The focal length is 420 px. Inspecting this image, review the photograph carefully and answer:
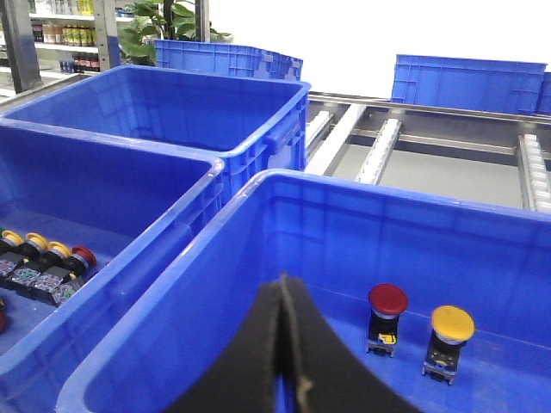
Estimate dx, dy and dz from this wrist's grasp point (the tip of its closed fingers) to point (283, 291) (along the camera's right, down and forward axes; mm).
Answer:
(0, -8, -12)

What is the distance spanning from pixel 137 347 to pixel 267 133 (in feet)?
1.060

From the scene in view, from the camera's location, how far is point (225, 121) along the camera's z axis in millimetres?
780

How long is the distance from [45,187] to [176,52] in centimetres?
109.2

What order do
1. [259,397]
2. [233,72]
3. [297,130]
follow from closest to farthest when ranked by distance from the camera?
[259,397]
[297,130]
[233,72]

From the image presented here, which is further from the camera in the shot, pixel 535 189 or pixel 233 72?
pixel 233 72

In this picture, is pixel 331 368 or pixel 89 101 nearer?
pixel 331 368

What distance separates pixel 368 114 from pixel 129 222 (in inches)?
25.27

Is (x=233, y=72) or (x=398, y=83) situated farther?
(x=233, y=72)

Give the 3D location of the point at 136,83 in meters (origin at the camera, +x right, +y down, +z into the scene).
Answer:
(-0.276, -0.220, 0.822)

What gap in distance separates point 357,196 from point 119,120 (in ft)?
1.888

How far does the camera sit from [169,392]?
31.4cm

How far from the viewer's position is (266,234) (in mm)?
456

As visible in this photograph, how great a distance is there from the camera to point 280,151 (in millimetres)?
593

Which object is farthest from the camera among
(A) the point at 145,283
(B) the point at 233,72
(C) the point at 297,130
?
(B) the point at 233,72

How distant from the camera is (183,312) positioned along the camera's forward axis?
12.41 inches

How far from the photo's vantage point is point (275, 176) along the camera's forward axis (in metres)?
0.434

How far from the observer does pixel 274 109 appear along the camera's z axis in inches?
28.63

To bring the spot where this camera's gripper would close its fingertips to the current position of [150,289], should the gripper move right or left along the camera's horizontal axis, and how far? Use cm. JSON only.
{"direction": "left", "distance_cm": 8.9}

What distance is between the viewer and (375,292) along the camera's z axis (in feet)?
1.301

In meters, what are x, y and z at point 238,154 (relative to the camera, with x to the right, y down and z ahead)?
(-0.046, -0.049, 0.481)

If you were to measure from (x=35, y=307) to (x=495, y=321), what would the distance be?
48.6 cm

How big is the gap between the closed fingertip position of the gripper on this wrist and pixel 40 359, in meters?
0.212

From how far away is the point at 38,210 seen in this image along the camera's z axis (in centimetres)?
63.4

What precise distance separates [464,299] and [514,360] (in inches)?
2.68

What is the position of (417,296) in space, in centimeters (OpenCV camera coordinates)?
(14.3, 10.2, 43.7)

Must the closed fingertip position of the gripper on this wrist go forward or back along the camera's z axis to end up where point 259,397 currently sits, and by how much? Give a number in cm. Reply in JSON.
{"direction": "back", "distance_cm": 5.3}
